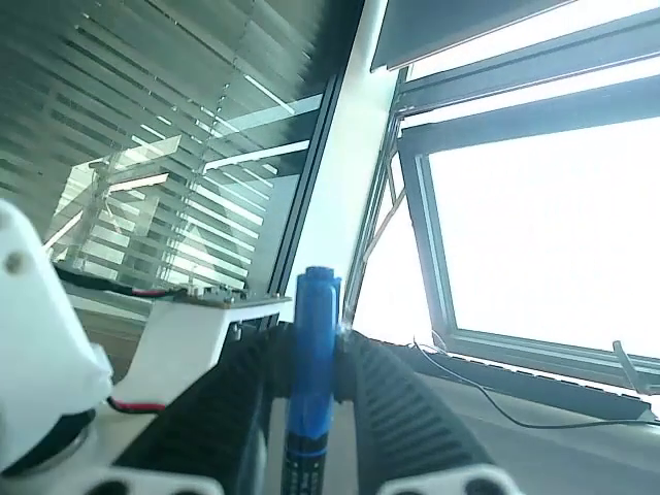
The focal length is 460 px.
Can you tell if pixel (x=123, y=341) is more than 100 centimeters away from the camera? Nope
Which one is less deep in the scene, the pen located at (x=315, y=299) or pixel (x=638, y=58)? Comparing how far the pen located at (x=315, y=299) and pixel (x=638, y=58) are from the camera, the nearer is the pen located at (x=315, y=299).
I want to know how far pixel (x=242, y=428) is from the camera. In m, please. Pixel (x=242, y=428) is at a depth of 0.089 meters.
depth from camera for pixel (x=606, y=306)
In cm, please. The camera sees pixel (x=606, y=306) at a depth of 84.0 centimeters.
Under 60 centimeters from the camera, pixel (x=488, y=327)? Nope
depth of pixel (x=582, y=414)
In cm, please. From the lens, pixel (x=582, y=414) is about 40.1 centimeters away.
